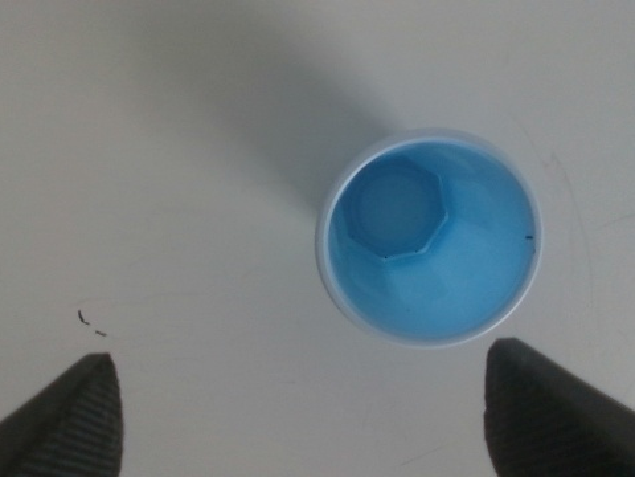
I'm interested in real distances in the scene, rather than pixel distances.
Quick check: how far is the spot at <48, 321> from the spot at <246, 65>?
About 5.7 inches.
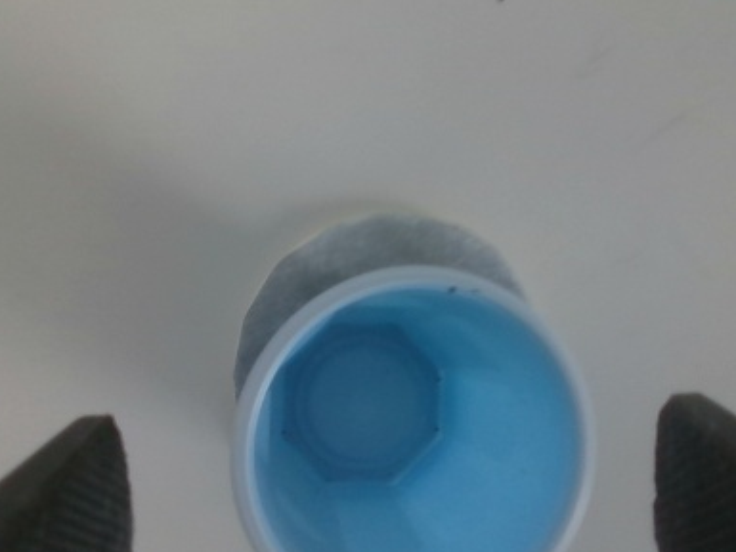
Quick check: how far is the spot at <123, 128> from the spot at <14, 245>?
About 1.8 inches.
